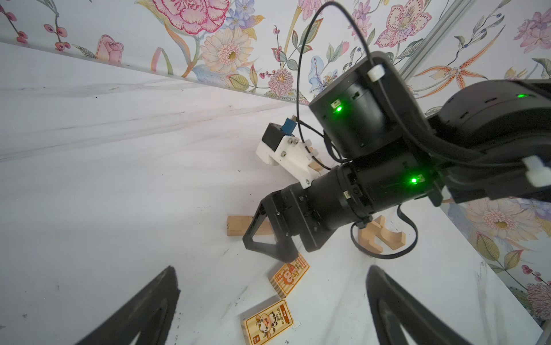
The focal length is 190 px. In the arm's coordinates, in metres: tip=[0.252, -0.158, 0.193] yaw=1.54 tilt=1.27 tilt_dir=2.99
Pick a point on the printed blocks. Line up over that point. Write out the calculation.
Printed blocks: at (289, 276)
Going straight down, the gripper lands at: (209, 332)
Error right in the picture ~ 0.095 m
Error up in the picture ~ 0.060 m
Picture right, in the arm's axes = (cos(yaw), sin(yaw)) = (cos(1.54), sin(1.54)) = (0.031, 1.000)
Picture up, in the arm's axes = (-sin(yaw), cos(yaw)) = (-1.000, 0.031)
Move = error right * picture right + error up * picture up = 0.095 * (0.031, 1.000) + 0.060 * (-1.000, 0.031) = (-0.057, 0.097) m
New position = tip + move = (0.252, -0.158) + (-0.057, 0.097) = (0.195, -0.061) m
Length of the move = sqrt((-0.057)**2 + 0.097**2) = 0.113 m
Lined up before moving (within 0.02 m)? 0.113 >= 0.02, so no
